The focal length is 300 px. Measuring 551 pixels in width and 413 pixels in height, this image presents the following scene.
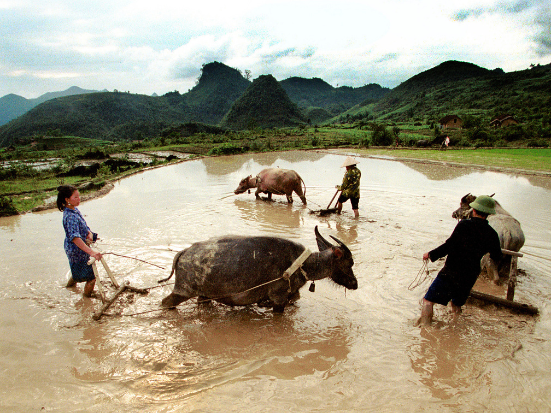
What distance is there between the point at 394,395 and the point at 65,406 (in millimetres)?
3054

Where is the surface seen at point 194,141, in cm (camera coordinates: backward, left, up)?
(-4057, 1061, 866)

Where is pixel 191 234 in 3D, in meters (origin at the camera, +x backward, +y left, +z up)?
(-7.21, 1.98, -0.65)

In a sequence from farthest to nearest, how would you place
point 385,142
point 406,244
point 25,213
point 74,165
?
point 385,142
point 74,165
point 25,213
point 406,244

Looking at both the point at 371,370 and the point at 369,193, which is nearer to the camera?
the point at 371,370

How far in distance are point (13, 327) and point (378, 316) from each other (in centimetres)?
473

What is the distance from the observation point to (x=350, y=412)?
2732mm

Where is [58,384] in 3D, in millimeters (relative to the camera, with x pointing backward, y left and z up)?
(-3076, 2138, -1757)

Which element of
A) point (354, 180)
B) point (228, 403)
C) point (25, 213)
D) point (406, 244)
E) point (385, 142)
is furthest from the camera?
point (385, 142)

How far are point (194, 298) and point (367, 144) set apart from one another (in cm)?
2745

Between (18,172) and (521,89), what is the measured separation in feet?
289

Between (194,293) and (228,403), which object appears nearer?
(228,403)

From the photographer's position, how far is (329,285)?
196 inches

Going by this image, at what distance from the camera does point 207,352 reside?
354 cm

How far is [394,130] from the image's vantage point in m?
36.3

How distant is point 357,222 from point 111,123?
279ft

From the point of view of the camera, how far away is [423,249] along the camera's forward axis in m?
6.13

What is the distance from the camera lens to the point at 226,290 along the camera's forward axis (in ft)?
12.5

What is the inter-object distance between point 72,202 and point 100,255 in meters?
0.88

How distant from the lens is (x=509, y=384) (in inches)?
116

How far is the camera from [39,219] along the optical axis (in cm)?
888

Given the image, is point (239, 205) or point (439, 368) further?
point (239, 205)

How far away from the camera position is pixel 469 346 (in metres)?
3.49
